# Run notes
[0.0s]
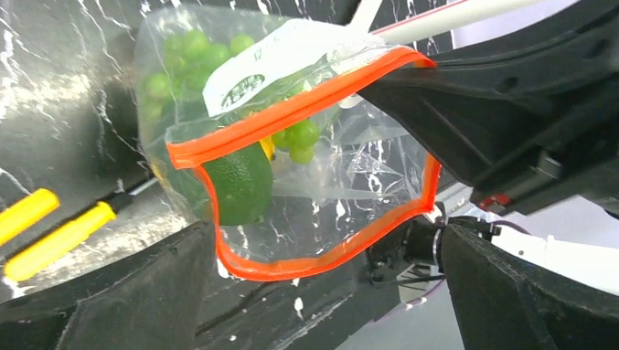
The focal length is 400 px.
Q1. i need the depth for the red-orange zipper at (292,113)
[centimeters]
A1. 16.8

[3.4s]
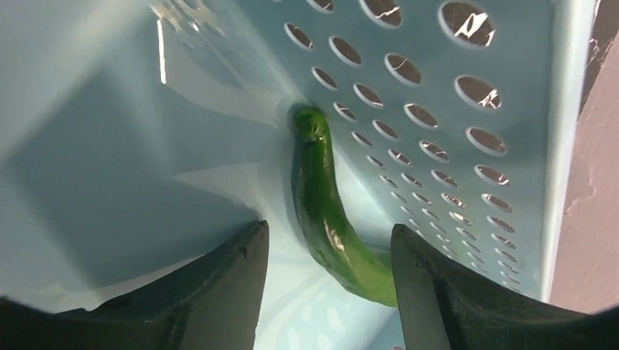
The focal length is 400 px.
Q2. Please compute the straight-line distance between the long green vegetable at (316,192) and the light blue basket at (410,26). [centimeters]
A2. 8.5

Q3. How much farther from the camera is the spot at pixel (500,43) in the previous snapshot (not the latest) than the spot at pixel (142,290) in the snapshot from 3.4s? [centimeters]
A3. 7.9

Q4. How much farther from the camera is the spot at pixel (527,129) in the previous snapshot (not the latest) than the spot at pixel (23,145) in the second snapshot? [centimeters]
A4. 7.0

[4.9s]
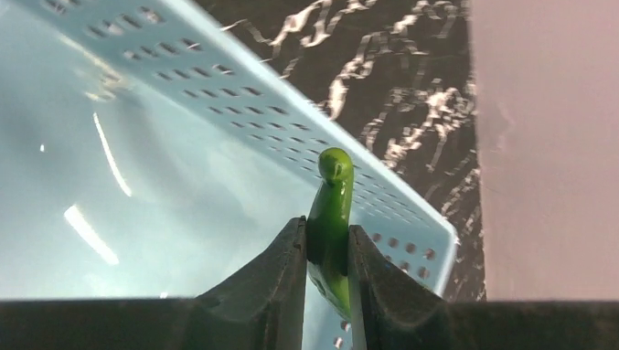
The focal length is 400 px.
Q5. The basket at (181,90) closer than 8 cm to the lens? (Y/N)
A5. N

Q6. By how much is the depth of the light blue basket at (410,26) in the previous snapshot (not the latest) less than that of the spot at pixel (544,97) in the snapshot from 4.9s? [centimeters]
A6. 35.4

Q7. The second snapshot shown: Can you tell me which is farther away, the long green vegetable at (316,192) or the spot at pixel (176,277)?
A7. long green vegetable at (316,192)

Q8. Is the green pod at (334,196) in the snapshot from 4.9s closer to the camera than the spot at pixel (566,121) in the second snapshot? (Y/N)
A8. N

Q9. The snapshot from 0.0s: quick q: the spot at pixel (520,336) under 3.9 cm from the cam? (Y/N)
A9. N

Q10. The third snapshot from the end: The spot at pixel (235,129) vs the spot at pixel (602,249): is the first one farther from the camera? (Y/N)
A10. N

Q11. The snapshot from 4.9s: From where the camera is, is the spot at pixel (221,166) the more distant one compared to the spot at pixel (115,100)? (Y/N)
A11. Y

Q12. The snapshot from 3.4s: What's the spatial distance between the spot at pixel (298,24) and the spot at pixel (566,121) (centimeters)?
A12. 5.7

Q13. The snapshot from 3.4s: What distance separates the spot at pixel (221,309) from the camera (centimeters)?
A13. 9.0

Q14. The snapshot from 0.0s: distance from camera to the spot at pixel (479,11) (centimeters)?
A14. 35.9

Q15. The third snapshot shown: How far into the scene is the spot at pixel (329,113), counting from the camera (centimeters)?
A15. 29.3

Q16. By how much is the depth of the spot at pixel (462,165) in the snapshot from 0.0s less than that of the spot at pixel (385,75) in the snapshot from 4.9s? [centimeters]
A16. 13.8

